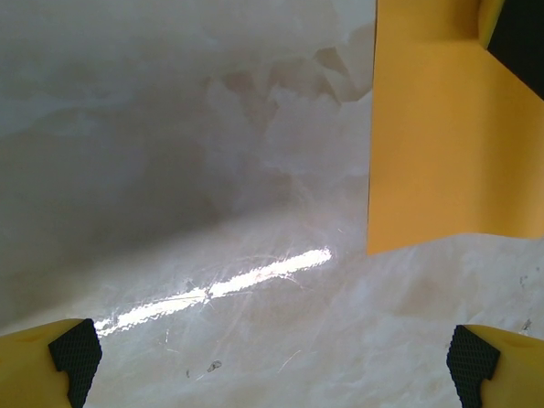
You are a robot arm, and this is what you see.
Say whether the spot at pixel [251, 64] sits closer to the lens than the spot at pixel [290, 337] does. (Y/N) Y
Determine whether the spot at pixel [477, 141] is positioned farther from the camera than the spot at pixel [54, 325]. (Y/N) Y
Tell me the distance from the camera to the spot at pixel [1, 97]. 91 millimeters
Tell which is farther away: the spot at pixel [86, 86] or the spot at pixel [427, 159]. the spot at pixel [427, 159]
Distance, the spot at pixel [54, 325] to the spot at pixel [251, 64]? 94 millimeters
